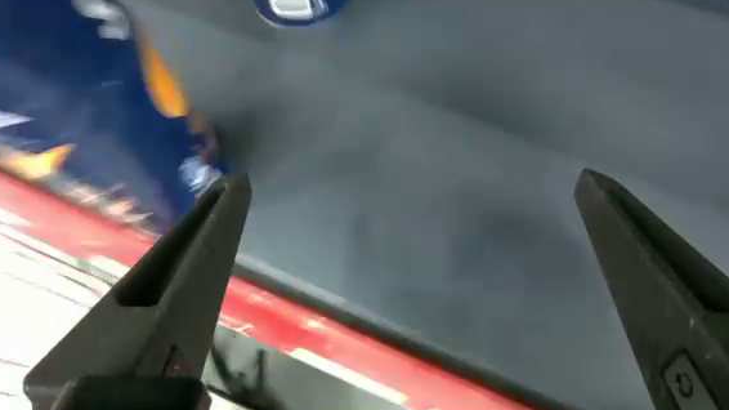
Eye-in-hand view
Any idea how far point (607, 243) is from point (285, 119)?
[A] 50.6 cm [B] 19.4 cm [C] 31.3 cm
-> B
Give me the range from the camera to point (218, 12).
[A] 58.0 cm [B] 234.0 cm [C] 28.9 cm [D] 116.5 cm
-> C
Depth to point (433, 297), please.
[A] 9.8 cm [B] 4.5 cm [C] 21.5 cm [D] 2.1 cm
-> C
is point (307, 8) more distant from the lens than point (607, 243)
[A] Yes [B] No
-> A
